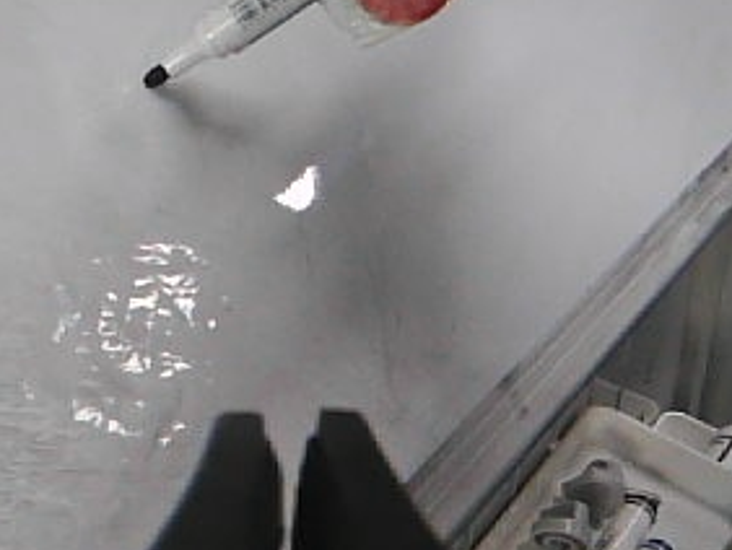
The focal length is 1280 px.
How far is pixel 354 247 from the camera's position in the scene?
14.98 inches

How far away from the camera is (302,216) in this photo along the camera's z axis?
0.37m

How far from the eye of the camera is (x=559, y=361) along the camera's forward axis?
423 mm

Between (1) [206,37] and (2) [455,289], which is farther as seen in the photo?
(2) [455,289]

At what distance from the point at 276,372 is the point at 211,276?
0.03m

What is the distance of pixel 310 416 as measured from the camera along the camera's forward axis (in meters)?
0.35

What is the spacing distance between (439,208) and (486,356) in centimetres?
4.9

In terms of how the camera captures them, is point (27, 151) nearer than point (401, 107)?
Yes

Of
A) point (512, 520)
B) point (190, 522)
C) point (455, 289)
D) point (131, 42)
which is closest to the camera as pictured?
point (190, 522)

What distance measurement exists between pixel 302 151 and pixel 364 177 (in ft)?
0.08

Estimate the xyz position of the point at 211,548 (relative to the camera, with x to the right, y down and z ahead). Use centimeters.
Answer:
(-1.1, 1.9, 8.9)

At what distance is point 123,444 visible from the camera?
310mm

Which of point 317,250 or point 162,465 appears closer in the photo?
point 162,465

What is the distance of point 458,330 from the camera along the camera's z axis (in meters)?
0.40

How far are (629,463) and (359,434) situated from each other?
1.784 feet

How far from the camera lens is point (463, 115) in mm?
433

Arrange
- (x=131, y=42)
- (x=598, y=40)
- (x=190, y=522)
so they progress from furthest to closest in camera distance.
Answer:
(x=598, y=40), (x=131, y=42), (x=190, y=522)

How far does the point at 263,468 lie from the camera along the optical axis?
101 millimetres

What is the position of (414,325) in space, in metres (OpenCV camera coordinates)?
(0.014, 0.015, 0.388)

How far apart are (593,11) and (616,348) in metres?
0.14

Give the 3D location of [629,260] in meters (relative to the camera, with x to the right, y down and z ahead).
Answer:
(0.094, -0.006, 0.469)

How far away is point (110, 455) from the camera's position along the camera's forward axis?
30.7 cm

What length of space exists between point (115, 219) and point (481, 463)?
0.435ft
